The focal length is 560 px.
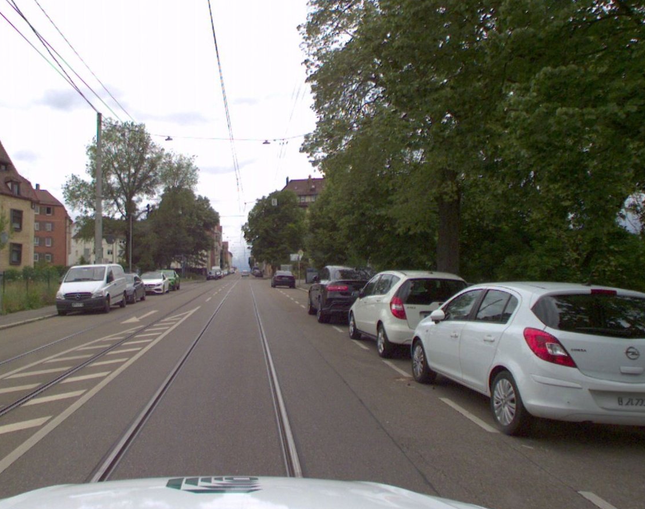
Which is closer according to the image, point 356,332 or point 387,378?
point 387,378

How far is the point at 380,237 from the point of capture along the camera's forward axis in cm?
2816

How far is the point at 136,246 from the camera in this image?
6920 centimetres

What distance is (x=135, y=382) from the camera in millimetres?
7247

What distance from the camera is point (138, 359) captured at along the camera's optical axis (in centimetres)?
892

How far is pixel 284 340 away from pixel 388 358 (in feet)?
7.83

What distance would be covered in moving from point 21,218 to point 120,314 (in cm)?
3843

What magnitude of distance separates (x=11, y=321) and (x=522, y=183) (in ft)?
47.2

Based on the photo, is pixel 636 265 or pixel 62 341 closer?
pixel 62 341

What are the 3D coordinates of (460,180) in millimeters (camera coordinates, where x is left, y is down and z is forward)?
(-4425, -2441, 20404)

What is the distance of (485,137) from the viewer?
11.5m

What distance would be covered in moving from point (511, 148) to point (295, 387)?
4.59 meters

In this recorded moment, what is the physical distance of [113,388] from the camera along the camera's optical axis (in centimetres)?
687

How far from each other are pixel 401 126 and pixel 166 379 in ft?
26.7

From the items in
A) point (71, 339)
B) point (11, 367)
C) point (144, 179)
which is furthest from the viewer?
point (144, 179)

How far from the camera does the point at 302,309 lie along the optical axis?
21.6m

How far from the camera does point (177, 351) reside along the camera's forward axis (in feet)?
32.3

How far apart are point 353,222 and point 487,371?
845 inches

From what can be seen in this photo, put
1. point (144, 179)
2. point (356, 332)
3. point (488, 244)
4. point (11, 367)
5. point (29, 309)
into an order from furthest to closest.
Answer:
point (144, 179), point (488, 244), point (29, 309), point (356, 332), point (11, 367)

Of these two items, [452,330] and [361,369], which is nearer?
[452,330]

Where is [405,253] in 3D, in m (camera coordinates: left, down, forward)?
(-3.61, -0.01, 27.67)

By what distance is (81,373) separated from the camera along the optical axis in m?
7.75

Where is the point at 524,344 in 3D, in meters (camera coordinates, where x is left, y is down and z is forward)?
(-1.83, 0.83, 5.79)
